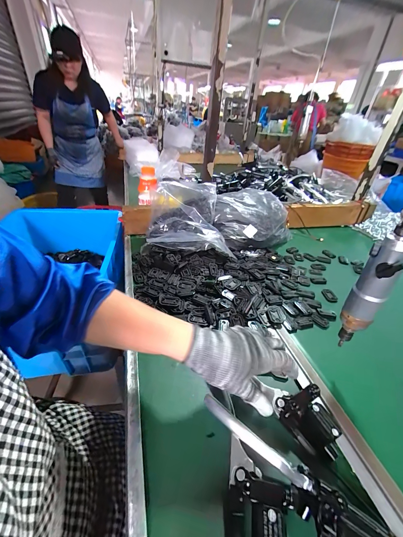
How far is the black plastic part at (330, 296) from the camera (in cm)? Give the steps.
Opposite edges: (324, 289), (334, 303)
Real size ≈ 4.3 cm
Apparent size = √((334 - 324)² + (303 - 289)²) = 17 px
Focal length ≈ 230 px
Distance = focal length · real size / apparent size = 230 · 4.3 / 17 = 58.2 cm
